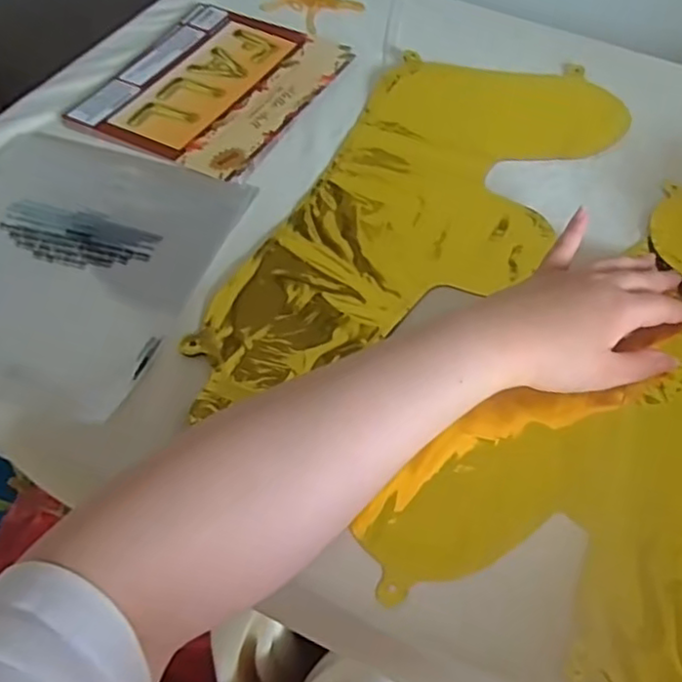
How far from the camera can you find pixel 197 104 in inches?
22.92

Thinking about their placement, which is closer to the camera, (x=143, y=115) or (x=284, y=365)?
(x=284, y=365)

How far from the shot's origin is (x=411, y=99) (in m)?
0.566

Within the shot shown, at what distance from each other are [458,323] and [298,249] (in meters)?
0.159

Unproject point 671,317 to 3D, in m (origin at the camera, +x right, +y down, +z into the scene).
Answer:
(0.217, -0.016, 0.397)

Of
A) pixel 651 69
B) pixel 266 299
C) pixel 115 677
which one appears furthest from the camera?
pixel 651 69

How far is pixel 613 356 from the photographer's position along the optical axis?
37.7 centimetres

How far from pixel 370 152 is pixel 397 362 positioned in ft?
0.819

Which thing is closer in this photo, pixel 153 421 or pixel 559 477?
pixel 559 477

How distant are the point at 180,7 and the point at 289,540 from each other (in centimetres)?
56.4

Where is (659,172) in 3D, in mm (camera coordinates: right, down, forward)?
(262, -140, 497)

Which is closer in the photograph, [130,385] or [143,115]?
[130,385]

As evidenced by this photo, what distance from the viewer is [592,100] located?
553mm

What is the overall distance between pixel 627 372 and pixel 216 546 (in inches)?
10.00

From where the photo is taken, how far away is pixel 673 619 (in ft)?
1.049

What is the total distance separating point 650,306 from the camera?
388 millimetres

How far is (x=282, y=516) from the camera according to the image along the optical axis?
0.322 metres

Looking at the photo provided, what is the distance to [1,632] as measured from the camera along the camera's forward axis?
293 mm

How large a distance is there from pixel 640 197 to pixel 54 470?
445 millimetres

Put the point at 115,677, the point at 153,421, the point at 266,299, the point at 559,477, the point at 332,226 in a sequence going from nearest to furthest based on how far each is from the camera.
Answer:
the point at 115,677
the point at 559,477
the point at 153,421
the point at 266,299
the point at 332,226

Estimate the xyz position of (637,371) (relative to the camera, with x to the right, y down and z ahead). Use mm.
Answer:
(188, 19, 387)

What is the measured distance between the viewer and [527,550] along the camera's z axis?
0.351m

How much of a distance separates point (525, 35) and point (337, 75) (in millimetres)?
195
